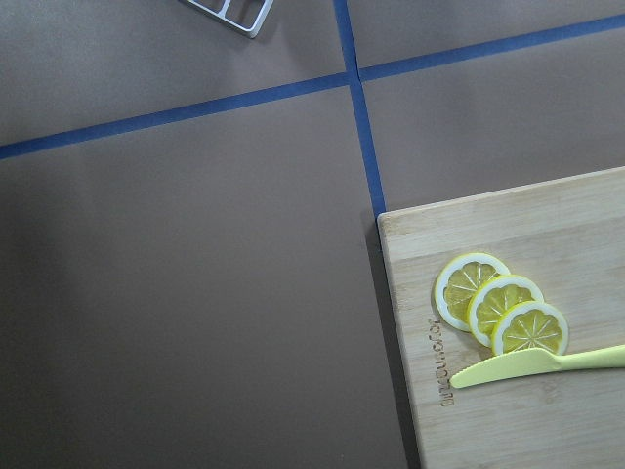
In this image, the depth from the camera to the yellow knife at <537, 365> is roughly 0.33 metres.
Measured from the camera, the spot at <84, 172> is 0.35 metres away.
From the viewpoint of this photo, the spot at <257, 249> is 0.35 metres away.
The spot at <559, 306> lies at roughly 0.34 metres from the camera.
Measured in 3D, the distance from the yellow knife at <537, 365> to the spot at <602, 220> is 0.12 metres.
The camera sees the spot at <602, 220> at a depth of 0.33 metres.
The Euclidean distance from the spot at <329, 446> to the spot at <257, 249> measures 0.16 metres.
